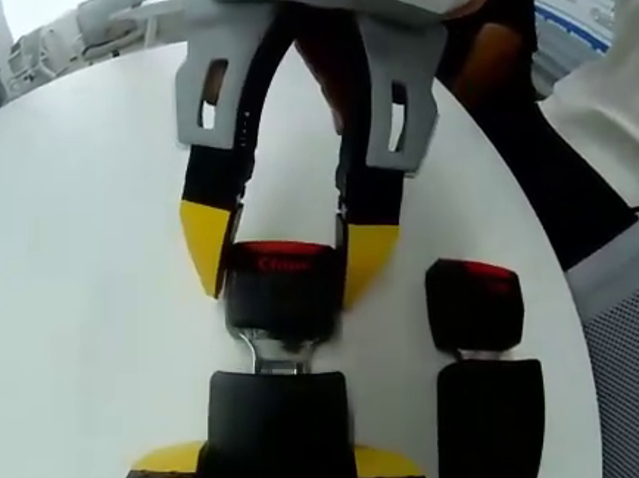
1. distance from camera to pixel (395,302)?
The camera is 0.165 meters from pixel (395,302).
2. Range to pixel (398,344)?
Estimated at 0.150 meters.
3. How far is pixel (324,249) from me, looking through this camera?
Estimated at 0.141 meters.
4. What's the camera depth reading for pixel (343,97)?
Around 0.127 meters.
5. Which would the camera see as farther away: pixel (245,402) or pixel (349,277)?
The more distant is pixel (349,277).
